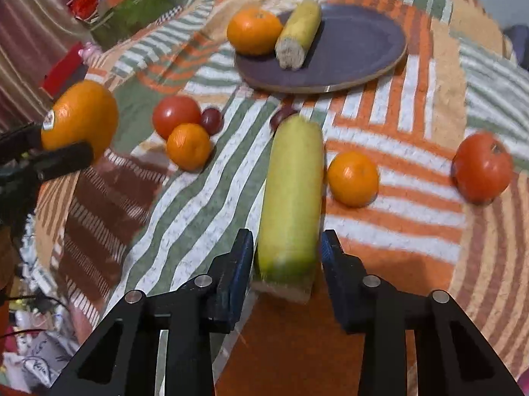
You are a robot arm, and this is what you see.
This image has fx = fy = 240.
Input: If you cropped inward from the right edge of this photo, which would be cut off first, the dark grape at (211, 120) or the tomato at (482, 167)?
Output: the tomato
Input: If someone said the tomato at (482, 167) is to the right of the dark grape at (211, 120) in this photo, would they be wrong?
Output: no
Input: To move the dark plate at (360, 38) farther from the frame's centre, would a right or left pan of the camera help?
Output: left
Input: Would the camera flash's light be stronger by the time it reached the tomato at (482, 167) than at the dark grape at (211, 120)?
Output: yes
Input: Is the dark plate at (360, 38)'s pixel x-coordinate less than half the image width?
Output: no
